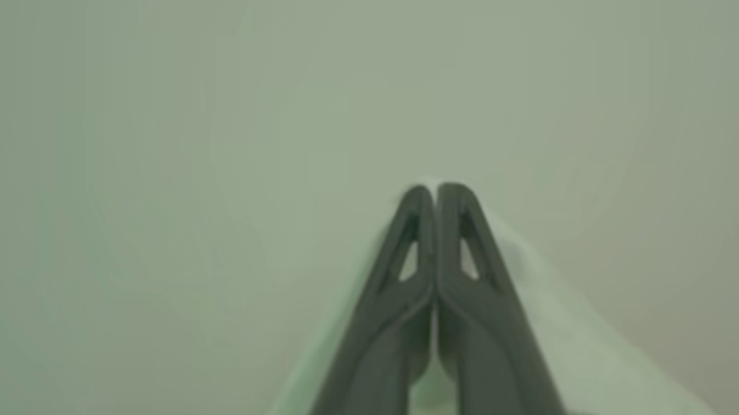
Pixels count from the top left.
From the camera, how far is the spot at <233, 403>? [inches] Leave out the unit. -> 8.2
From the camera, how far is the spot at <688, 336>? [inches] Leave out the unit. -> 9.4
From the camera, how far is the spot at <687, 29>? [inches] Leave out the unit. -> 9.7
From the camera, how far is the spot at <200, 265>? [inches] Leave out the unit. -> 7.9
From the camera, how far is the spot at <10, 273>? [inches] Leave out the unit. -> 7.5
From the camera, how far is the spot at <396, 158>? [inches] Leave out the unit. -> 8.2
